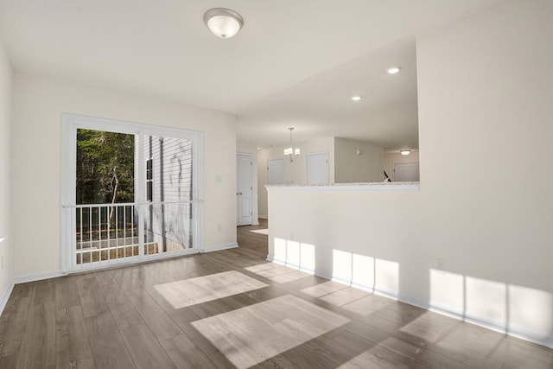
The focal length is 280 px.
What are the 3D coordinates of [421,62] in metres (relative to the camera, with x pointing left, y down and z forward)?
(-1.35, -1.13, 2.61)

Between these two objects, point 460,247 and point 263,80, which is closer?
point 460,247

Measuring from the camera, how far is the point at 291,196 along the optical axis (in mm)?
4027

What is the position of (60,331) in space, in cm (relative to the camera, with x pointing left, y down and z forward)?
(169, 115, 220)

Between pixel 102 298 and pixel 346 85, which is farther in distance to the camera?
pixel 346 85

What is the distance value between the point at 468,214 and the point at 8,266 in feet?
15.2

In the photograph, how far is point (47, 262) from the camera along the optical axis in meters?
3.54

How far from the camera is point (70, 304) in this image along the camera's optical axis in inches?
106

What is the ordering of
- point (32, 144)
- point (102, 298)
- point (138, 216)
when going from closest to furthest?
point (102, 298) < point (32, 144) < point (138, 216)

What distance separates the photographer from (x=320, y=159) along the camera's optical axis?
27.5 ft

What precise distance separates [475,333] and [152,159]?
4.46 meters

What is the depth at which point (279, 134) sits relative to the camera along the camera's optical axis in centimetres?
749

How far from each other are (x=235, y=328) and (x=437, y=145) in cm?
230

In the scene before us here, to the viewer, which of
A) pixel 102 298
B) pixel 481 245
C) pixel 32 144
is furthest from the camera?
pixel 32 144

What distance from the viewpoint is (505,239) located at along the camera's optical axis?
2129 mm

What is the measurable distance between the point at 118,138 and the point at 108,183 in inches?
26.8

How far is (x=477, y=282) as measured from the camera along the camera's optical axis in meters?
2.25

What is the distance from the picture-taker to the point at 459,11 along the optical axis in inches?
89.7

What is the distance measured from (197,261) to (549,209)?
13.1ft

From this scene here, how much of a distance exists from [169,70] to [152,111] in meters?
1.23

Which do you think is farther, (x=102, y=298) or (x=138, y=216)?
(x=138, y=216)

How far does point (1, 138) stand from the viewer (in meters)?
2.71

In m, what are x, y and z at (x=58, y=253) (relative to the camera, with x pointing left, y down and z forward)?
(2.81, 0.89, 3.62)
